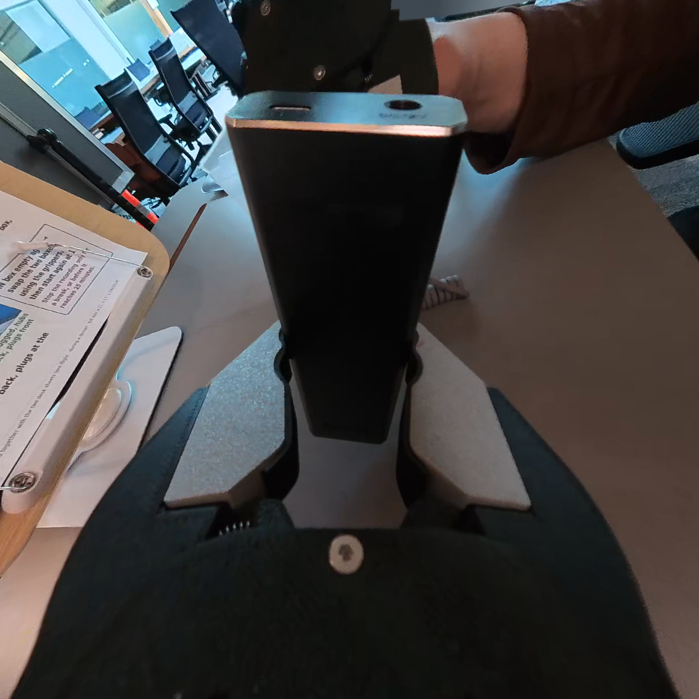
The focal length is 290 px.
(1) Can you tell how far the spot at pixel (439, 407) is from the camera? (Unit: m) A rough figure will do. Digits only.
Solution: 0.08
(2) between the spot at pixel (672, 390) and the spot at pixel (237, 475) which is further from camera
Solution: spot at pixel (672, 390)
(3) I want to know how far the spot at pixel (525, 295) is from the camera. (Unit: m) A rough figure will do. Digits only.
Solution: 0.21
